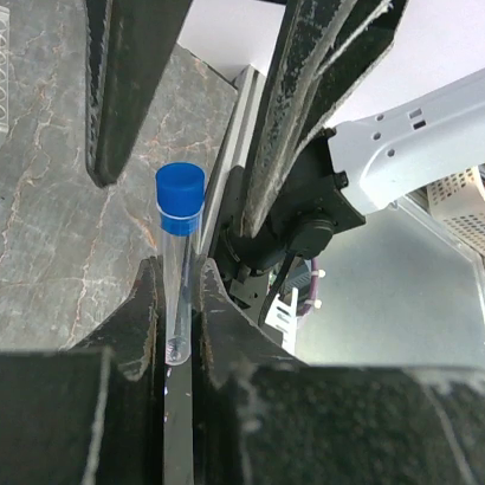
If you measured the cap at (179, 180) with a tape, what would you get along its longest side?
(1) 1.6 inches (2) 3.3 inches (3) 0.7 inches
(3) 0.7 inches

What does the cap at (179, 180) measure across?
0.5 inches

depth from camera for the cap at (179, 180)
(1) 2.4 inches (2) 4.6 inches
(2) 4.6 inches

